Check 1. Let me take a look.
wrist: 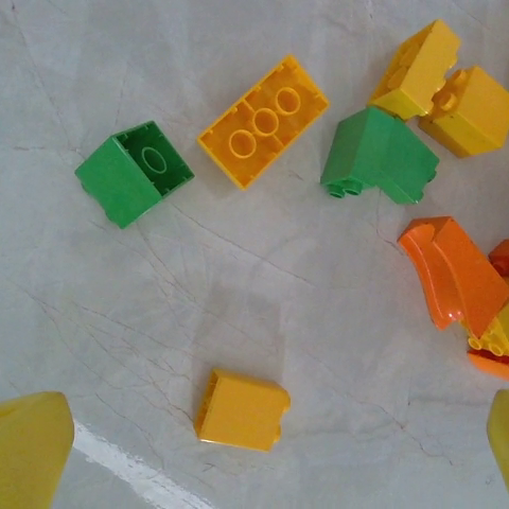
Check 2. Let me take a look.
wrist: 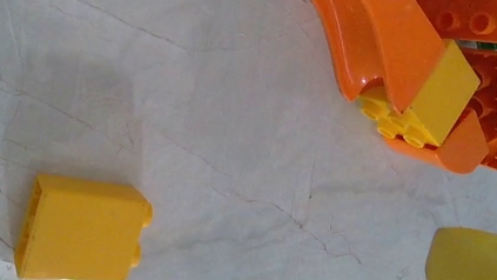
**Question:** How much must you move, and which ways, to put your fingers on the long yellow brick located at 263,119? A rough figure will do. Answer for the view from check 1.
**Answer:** Left by 0.01 m, up by 0.04 m, forward by 0.14 m.

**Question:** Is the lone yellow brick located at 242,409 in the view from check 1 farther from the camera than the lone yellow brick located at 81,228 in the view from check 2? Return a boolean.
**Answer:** True

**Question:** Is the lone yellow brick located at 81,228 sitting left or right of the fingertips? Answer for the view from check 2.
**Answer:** Left.

